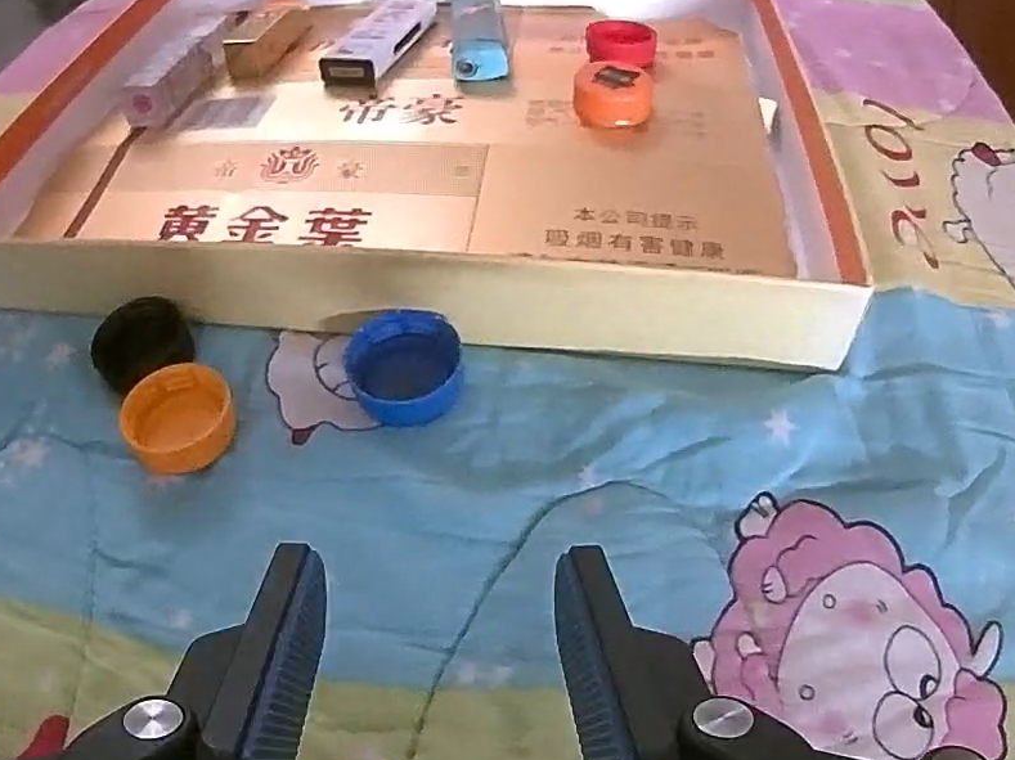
After turning the image 90 degrees clockwise, is the blue cap at <404, 365> below or above the orange cap at <612, 95>?
Answer: above
Cutting a taut straight cable from the camera to each object, which object, the blue cap at <404, 365> or the lighter, gets the longer cable?
Answer: the lighter
Would light from a torch held at the orange cap at <612, 95> have to travel right or left across the picture to reach the blue cap at <404, 365>?
Answer: left
